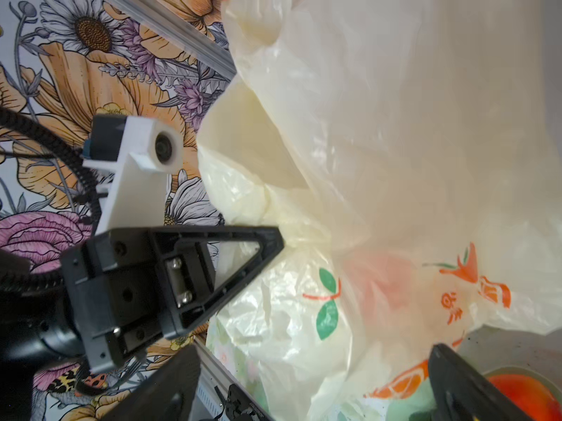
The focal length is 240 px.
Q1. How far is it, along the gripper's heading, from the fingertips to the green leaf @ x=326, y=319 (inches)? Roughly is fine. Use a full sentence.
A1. To be level with the green leaf @ x=326, y=319, the gripper must still advance 2 in.

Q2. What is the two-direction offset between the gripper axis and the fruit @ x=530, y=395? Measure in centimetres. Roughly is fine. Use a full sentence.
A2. Aligning the claw with the fruit @ x=530, y=395 in gripper coordinates takes 17 cm right and 10 cm down.

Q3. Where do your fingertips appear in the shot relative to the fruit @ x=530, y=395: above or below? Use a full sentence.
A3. The fingertips appear above the fruit @ x=530, y=395 in the shot.

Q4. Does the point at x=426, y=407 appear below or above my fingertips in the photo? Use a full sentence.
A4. The point at x=426, y=407 appears below the fingertips in the photo.

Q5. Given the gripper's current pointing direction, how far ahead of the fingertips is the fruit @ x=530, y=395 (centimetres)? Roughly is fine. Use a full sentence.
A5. Along the gripper's pointing direction, the fruit @ x=530, y=395 lies ahead of the fingertips by 4 cm.

